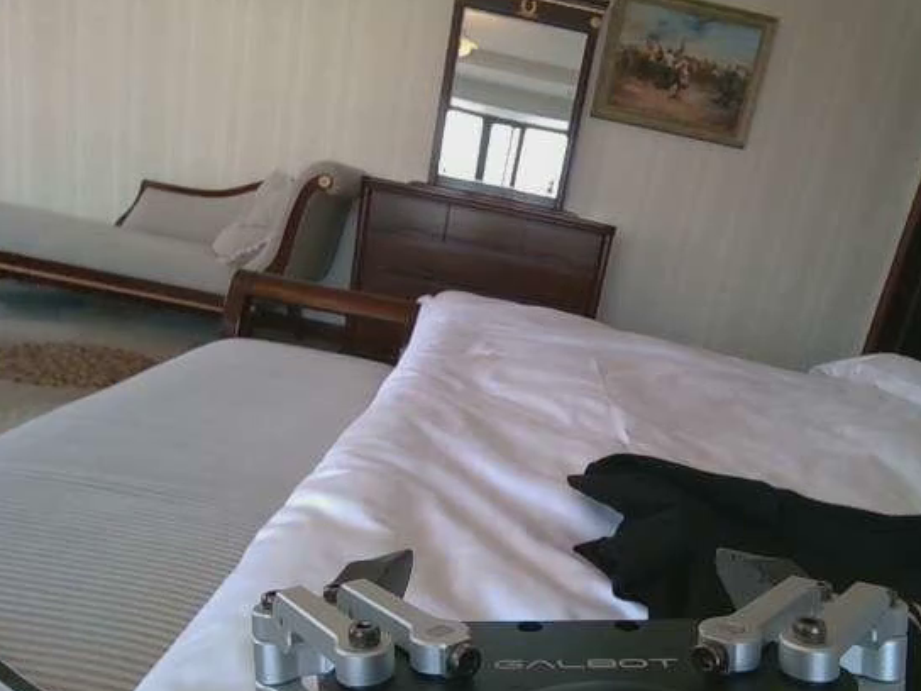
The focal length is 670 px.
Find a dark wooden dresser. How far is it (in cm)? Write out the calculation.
Pixel: (430, 239)
Edge pixels: (357, 232), (603, 271)
Size in pixels = √((603 - 357)² + (271 - 232)²) = 249 px
Actual size ≈ 112.7 cm
Depth = focal length × actual size / size in pixels = 670 × 112.7 / 249 = 303.2 cm
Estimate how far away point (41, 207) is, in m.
3.402
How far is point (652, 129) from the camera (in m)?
3.340
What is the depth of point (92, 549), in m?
0.661
